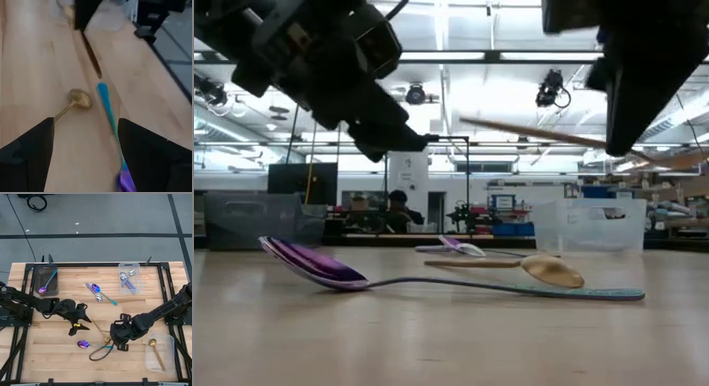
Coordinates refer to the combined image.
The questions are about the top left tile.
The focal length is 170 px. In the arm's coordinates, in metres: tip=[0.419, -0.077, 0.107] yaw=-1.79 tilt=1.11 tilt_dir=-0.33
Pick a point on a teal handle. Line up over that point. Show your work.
Teal handle: at (108, 113)
Where the gripper would land: (60, 181)
Gap right in the picture ≈ 0.069 m
Gap up in the picture ≈ 0.100 m
Picture right, in the arm's axes = (cos(yaw), sin(yaw)) = (cos(-1.79), sin(-1.79)) = (-0.217, -0.976)
Picture up, in the arm's axes = (-sin(yaw), cos(yaw)) = (0.976, -0.217)
Move = gap right × picture right + gap up × picture up = 0.069 × (-0.217, -0.976) + 0.100 × (0.976, -0.217) = (0.083, -0.089) m
New position = tip + move = (0.419, -0.077) + (0.083, -0.089) = (0.502, -0.166) m
Length of the move = √(0.083² + (-0.089)²) = 0.122 m
Already lined up (within 0.02 m)? 0.122 ≥ 0.02, so no
